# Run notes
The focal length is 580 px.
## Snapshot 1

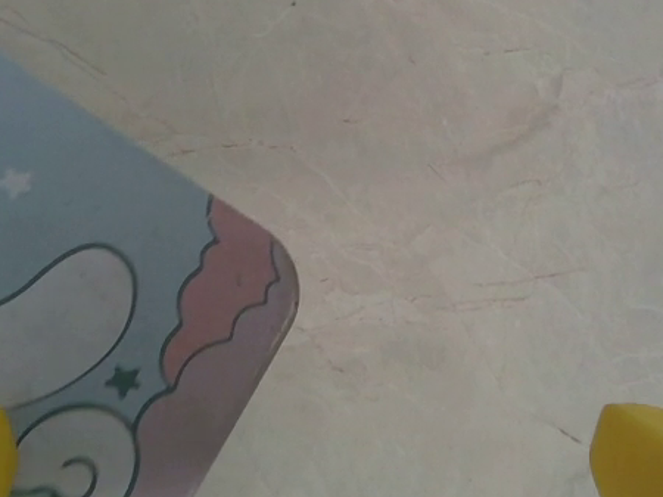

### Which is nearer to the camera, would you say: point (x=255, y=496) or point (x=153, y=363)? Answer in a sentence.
Between point (x=153, y=363) and point (x=255, y=496), the nearer to the camera turns out to be point (x=153, y=363).

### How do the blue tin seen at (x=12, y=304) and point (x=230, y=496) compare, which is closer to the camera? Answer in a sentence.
In this photo, of the blue tin seen at (x=12, y=304) and point (x=230, y=496), the one closer to the camera is the blue tin seen at (x=12, y=304).

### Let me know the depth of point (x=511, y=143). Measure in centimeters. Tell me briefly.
Point (x=511, y=143) appears at a camera distance of 22.7 cm.

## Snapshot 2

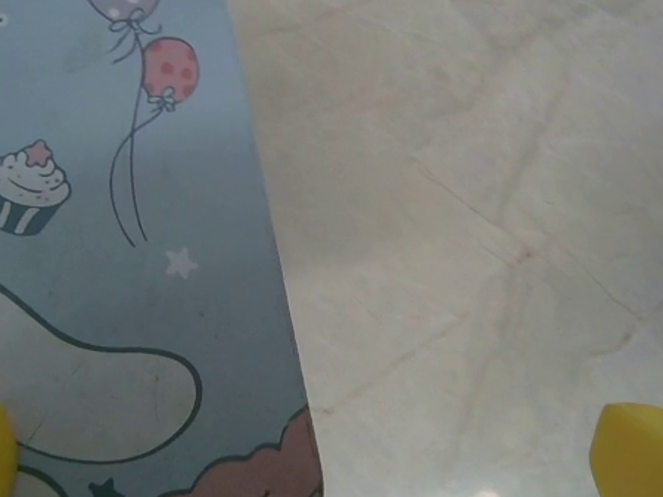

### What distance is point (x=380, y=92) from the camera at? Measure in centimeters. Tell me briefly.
The camera sees point (x=380, y=92) at a depth of 20.8 cm.

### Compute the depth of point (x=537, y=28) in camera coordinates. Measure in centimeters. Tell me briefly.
The scene depth at point (x=537, y=28) is 23.5 cm.

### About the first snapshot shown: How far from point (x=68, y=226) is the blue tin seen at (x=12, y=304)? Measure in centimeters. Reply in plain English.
Straight-line distance, the blue tin seen at (x=12, y=304) to point (x=68, y=226): 1.7 cm.

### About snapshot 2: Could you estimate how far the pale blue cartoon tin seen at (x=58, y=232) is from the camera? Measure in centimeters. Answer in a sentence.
In camera coordinates, the pale blue cartoon tin seen at (x=58, y=232) has a depth of 9.5 cm.

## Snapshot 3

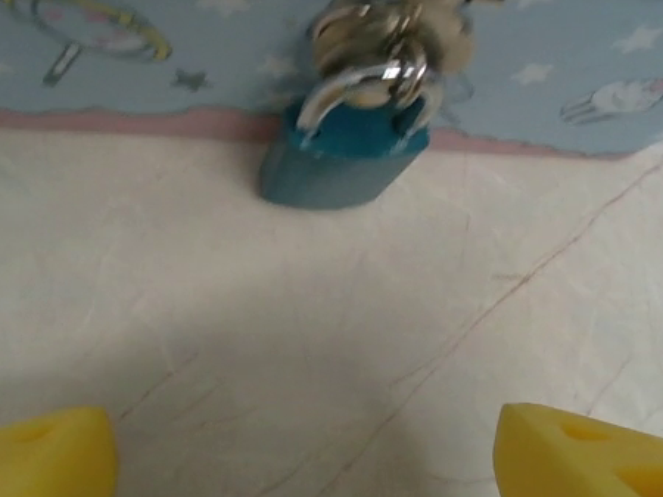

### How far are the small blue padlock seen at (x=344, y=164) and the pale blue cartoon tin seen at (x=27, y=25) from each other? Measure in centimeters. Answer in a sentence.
As the crow flies, the small blue padlock seen at (x=344, y=164) to the pale blue cartoon tin seen at (x=27, y=25) is 5.0 cm.

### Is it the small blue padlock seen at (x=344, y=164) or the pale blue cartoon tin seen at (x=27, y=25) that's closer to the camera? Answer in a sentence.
In the depth comparison of the small blue padlock seen at (x=344, y=164) and the pale blue cartoon tin seen at (x=27, y=25), the closer one is the pale blue cartoon tin.

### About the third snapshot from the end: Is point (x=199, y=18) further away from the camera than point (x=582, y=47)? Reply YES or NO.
NO.

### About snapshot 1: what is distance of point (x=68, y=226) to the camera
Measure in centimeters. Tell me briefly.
Point (x=68, y=226) appears at a camera distance of 10.5 cm.

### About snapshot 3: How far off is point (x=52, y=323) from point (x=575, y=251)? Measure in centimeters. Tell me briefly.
Point (x=575, y=251) and point (x=52, y=323) are 10.8 cm apart.

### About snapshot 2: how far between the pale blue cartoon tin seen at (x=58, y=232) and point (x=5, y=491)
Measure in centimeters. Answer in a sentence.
Measured point to point, the pale blue cartoon tin seen at (x=58, y=232) and point (x=5, y=491) are 4.3 cm apart.

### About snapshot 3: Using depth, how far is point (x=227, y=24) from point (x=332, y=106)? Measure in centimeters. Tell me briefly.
As the crow flies, point (x=227, y=24) to point (x=332, y=106) is 1.9 cm.

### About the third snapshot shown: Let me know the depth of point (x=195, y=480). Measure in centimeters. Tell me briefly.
In camera coordinates, point (x=195, y=480) has a depth of 9.8 cm.

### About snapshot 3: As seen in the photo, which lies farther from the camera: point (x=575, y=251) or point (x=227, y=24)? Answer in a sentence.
Of point (x=575, y=251) and point (x=227, y=24), the one with the larger depth is point (x=575, y=251).

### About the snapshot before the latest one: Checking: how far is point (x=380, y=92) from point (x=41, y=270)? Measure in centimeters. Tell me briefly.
The straight-line distance between point (x=380, y=92) and point (x=41, y=270) is 14.5 cm.

